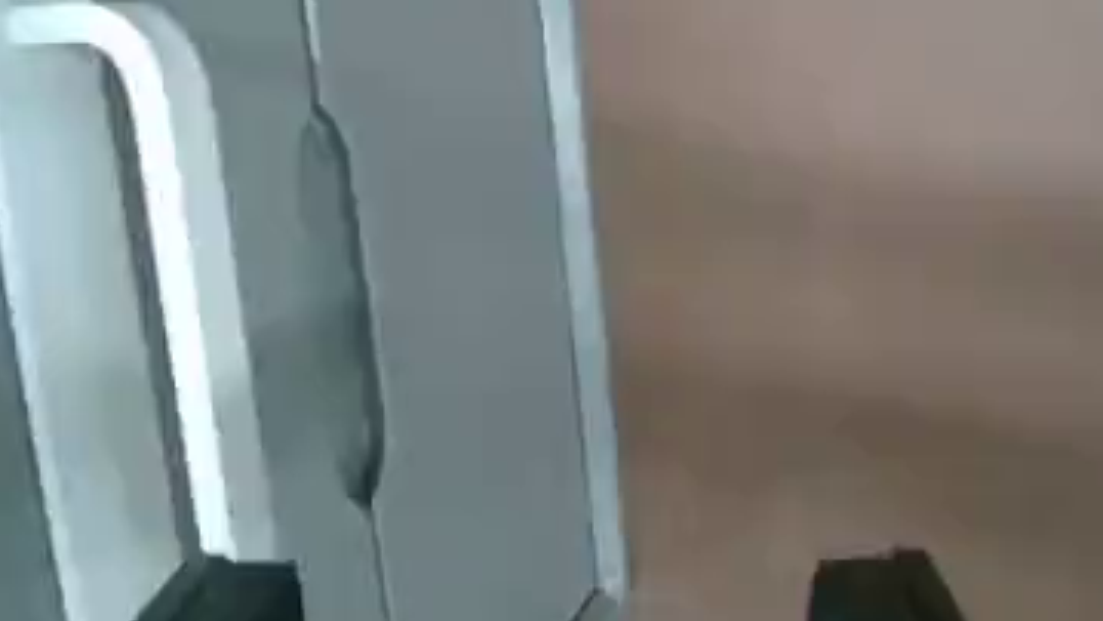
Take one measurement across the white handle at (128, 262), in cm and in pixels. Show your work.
Physical span ≈ 4.0 cm
Edge pixels: (4, 285), (231, 244)
Span in the image = √((231 − 4)² + (285 − 244)²) = 231 px
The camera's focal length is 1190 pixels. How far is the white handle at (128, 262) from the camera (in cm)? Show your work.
Distance from the camera = focal length × physical span ÷ span in the image = 1190 × 4.0 ÷ 231 = 20.6 cm
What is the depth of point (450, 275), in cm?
37.1
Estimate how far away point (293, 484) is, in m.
0.291
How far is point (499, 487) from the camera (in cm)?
39.8
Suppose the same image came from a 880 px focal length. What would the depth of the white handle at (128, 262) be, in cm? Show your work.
Distance from the camera = focal length × physical span ÷ span in the image = 880 × 4.0 ÷ 231 = 15.2 cm
